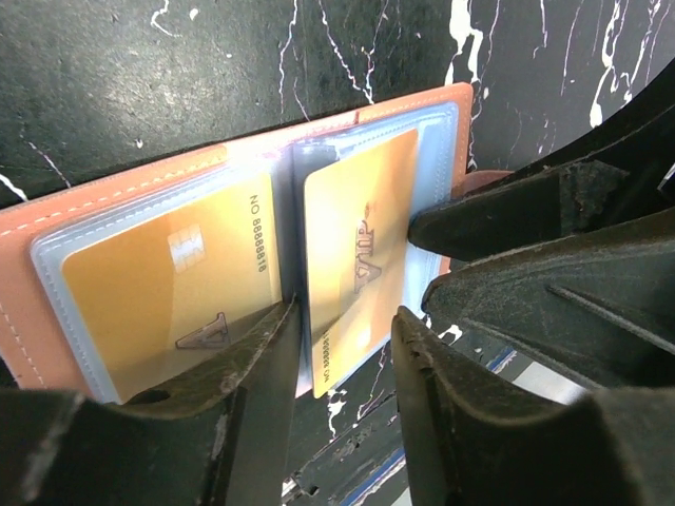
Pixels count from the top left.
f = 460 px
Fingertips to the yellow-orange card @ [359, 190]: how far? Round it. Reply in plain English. The straight-line distance between the gripper tips and the yellow-orange card @ [359, 190] is 0.04 m.
